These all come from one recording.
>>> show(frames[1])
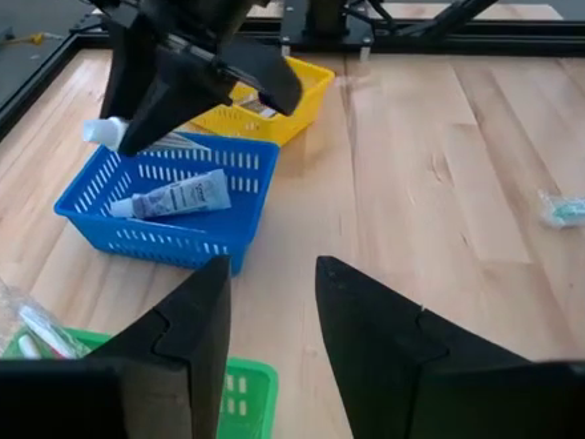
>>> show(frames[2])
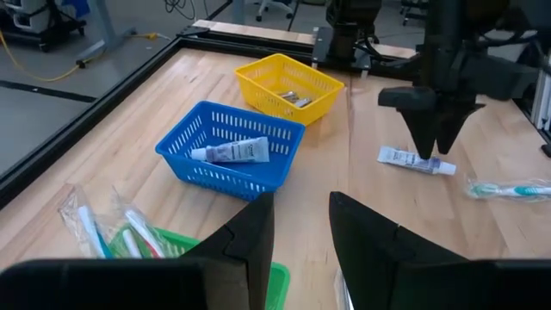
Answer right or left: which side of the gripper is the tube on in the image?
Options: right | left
right
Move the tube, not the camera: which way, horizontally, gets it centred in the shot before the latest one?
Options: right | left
right
